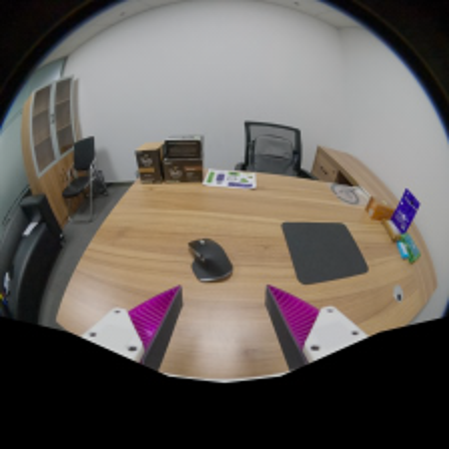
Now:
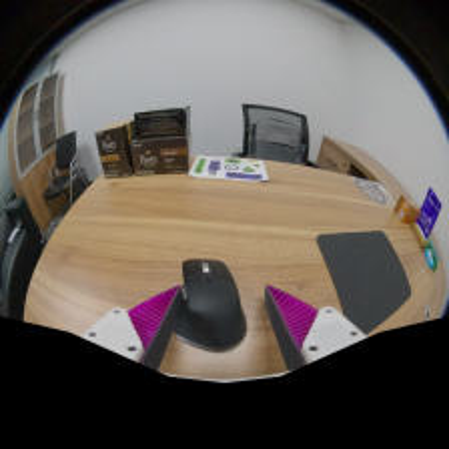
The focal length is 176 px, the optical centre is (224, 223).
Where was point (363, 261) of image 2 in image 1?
[316, 240]
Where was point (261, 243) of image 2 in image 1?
[245, 225]
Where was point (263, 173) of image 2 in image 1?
[253, 183]
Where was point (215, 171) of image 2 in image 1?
[221, 181]
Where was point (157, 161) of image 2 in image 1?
[181, 174]
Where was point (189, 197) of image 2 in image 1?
[204, 199]
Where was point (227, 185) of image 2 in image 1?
[228, 191]
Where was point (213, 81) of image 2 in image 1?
[220, 96]
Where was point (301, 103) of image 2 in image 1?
[299, 115]
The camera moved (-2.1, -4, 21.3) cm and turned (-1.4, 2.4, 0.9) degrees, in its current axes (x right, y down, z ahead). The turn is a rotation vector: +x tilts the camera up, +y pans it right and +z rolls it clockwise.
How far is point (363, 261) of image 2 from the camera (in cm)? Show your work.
Match in image 1: (316, 240)
Lens distortion: too large to triangulate
Depth ≈ 24.6 cm
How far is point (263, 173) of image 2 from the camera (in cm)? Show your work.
Match in image 1: (253, 183)
Lens distortion: small
Corrected for the turn = (253, 183) rotated by (1.4, -2.4, -0.9) degrees = (245, 178)
Parallax in x = 245 - 263 = -18 px
Pixels from centre = 245 - 224 = 21 px
Depth = (focal length * move right - pixels from centre * move ahead) / parallax = (176 * (-2.1) - 21 * 21.3) / (-18) = (-369.6 - 447.3) / (-18) = -816.9 / (-18) = 45.4 cm
